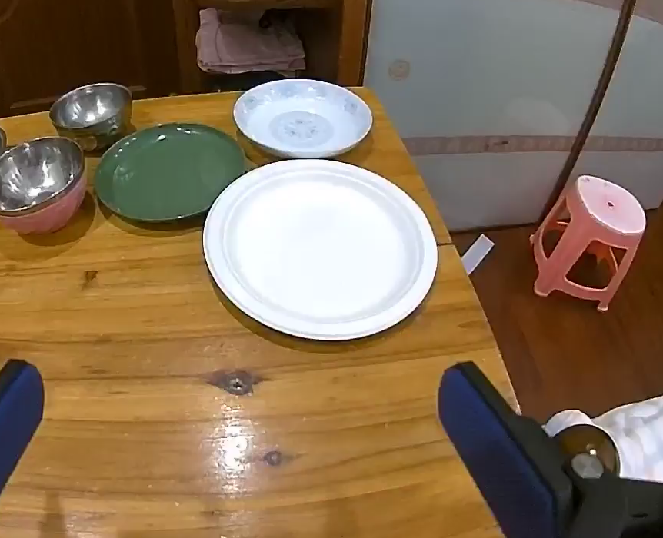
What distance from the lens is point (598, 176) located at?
4.672ft

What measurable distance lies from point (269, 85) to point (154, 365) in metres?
0.417

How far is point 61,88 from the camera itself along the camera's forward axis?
138.3 centimetres

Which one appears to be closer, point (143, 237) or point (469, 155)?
point (143, 237)

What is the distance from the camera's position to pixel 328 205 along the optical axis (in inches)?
20.04

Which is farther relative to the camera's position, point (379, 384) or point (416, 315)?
point (416, 315)

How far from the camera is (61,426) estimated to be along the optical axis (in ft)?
1.057

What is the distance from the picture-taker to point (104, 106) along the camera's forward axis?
1.769 ft

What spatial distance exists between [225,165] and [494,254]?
1116 mm

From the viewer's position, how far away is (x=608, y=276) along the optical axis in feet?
4.633

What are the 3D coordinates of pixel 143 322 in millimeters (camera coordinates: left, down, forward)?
(166, 50, 396)

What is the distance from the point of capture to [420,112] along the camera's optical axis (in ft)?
3.536

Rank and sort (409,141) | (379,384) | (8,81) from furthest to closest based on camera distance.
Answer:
1. (8,81)
2. (409,141)
3. (379,384)

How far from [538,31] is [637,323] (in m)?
0.966

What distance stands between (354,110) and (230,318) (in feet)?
1.131

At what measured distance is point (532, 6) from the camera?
899mm

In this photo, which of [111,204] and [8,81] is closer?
[111,204]

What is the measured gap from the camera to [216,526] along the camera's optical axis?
298 mm

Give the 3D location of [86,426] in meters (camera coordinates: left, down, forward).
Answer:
(0.190, 0.132, 0.327)

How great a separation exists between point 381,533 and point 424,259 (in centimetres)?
25.5

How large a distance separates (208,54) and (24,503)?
1.119 m

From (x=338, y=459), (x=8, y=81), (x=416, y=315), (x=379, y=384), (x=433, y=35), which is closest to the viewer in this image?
(x=338, y=459)

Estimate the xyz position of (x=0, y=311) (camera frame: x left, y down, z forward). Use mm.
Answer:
(319, 49, 376)
